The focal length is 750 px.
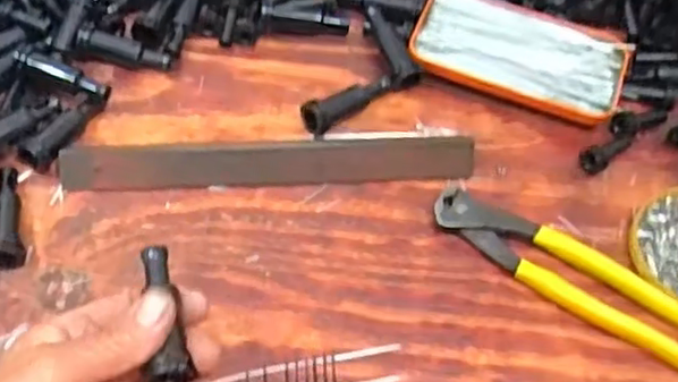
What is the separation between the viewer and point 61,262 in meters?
0.447

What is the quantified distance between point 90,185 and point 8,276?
2.95 inches

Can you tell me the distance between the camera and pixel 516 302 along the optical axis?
46.5cm

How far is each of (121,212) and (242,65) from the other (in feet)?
0.472

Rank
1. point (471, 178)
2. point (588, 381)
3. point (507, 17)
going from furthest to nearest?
point (507, 17)
point (471, 178)
point (588, 381)

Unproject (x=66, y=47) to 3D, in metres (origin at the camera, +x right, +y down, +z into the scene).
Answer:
(-0.194, -0.102, 0.513)

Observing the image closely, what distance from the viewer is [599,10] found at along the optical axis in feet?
1.895

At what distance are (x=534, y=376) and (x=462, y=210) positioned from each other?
0.104 meters

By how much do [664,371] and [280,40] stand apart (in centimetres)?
33.2

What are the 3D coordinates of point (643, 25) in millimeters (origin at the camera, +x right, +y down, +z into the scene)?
(225, -124, 579)

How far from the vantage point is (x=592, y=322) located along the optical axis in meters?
0.461

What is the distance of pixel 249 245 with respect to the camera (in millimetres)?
465

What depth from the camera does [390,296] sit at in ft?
1.502

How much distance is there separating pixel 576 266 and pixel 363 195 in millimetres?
137

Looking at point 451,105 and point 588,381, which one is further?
point 451,105

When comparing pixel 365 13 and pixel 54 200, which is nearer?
pixel 54 200

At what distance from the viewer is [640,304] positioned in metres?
0.469

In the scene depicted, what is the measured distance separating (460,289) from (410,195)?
2.76 inches

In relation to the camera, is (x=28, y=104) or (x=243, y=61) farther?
(x=243, y=61)

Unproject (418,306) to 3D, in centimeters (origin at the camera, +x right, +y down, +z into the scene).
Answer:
(4.7, 6.9, 45.8)

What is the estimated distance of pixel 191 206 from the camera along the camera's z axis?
474 mm

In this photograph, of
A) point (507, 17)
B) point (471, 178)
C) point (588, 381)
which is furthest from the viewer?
point (507, 17)

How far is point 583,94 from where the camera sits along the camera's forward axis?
53.5 centimetres
